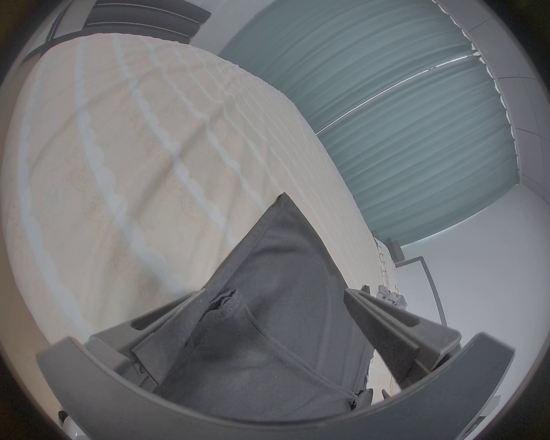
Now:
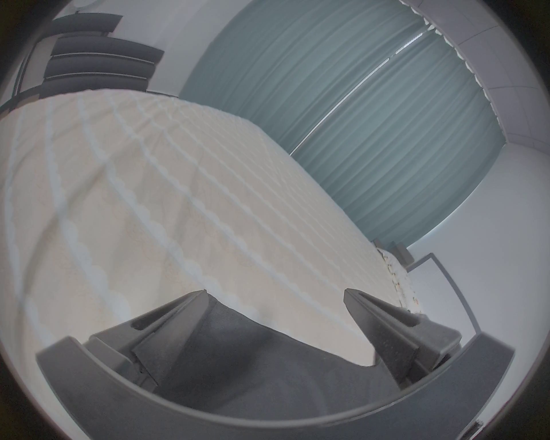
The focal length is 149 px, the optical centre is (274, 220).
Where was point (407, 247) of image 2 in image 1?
[401, 246]
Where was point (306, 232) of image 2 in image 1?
[325, 193]
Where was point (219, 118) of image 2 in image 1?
[267, 92]
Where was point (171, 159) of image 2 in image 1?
[252, 117]
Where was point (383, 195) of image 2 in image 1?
[390, 192]
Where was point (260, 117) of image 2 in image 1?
[293, 95]
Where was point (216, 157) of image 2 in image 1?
[274, 124]
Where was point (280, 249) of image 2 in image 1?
[311, 193]
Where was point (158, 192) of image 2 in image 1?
[252, 135]
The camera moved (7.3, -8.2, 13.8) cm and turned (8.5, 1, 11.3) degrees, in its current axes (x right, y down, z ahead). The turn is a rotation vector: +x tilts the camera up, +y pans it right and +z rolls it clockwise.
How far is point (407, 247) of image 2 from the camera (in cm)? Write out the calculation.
Match in image 1: (401, 246)
Lens distortion: too large to triangulate
Depth ≈ 147.3 cm
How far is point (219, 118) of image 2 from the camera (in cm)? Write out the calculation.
Match in image 1: (267, 92)
Lens distortion: too large to triangulate
Depth ≈ 52.9 cm
